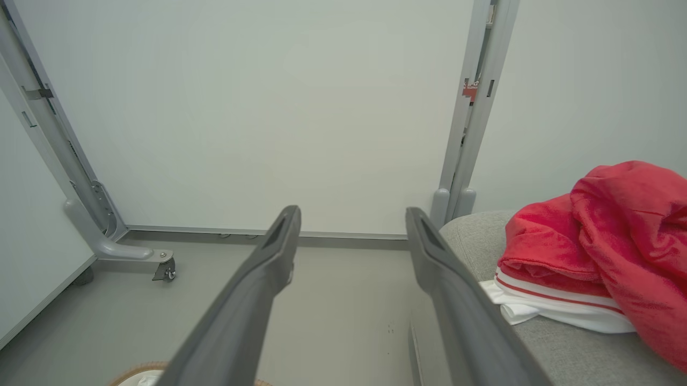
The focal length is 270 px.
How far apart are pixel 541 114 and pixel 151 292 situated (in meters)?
1.05

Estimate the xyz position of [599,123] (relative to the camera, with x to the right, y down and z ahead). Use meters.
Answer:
(0.573, -0.153, 0.568)

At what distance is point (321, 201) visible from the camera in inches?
28.44

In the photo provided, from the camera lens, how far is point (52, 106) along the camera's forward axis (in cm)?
60.9

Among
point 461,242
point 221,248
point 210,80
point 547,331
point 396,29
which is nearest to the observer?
point 547,331

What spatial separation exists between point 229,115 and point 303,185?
244 mm

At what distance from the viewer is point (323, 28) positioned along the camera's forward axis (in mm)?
515

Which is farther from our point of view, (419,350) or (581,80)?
(581,80)

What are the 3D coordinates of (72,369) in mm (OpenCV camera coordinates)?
(-577, 378, 517)

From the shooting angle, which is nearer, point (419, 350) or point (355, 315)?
point (419, 350)

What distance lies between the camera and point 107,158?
2.264 feet

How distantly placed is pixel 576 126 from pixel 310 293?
0.74 metres

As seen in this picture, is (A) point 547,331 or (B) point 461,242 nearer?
(A) point 547,331

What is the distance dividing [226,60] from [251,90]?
0.253ft

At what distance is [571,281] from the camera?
241mm

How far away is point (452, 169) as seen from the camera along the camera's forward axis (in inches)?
25.71

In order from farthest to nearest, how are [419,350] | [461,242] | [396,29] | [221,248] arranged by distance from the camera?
[221,248] → [396,29] → [419,350] → [461,242]

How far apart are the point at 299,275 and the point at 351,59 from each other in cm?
55.6

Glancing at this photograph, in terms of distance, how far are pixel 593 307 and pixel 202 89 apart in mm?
731

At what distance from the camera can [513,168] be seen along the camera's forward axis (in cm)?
64.0

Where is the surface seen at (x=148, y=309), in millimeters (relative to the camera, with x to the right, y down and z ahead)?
(-489, 296, 645)

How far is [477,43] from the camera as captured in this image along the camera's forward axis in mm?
517

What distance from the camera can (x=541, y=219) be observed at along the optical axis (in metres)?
0.26
